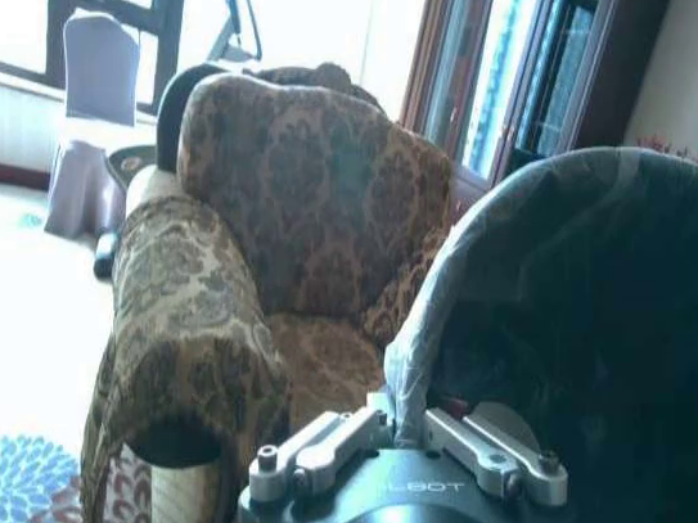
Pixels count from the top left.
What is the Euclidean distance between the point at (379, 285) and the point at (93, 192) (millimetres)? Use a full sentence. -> The real-world distance between the point at (379, 285) and the point at (93, 192) is approximately 2305 millimetres.
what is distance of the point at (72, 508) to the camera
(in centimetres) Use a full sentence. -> The distance between the lens and the point at (72, 508) is 133.8 centimetres.
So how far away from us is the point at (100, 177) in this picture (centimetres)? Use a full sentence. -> The camera is separated from the point at (100, 177) by 281.8 centimetres.
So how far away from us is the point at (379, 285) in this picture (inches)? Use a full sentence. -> The camera sees the point at (379, 285) at a depth of 59.8 inches.
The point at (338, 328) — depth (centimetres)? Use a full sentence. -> In this image, the depth of the point at (338, 328) is roughly 135.9 centimetres.
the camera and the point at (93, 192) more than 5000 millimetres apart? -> No
